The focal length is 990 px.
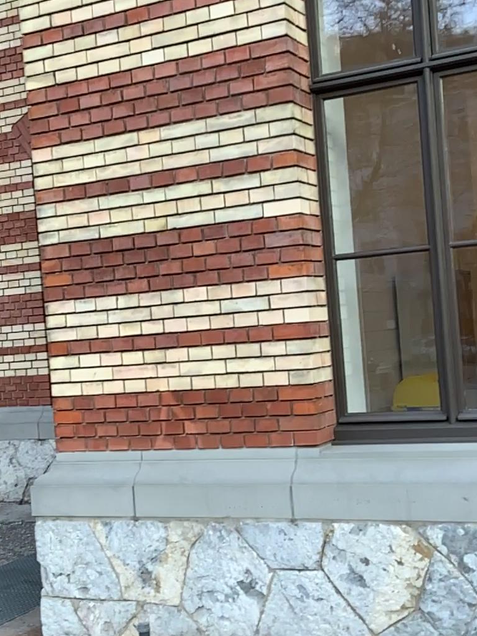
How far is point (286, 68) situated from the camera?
4439mm

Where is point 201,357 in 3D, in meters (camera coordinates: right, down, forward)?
(-0.17, 0.19, 4.69)

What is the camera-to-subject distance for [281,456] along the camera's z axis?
447 cm

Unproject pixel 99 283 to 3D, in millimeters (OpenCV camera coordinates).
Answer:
(-695, -173, 4922)

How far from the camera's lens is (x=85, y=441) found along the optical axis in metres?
4.99

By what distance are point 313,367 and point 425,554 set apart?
0.97 meters

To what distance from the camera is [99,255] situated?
194 inches

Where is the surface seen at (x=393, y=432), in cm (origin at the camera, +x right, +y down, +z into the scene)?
(68, 50, 434)

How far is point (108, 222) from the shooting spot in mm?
4889

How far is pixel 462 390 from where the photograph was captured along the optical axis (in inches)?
180

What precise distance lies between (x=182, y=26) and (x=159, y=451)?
79.8 inches

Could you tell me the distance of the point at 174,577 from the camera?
15.3ft

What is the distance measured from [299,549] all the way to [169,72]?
90.3 inches

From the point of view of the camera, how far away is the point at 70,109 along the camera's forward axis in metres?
5.00

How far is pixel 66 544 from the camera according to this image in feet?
16.2
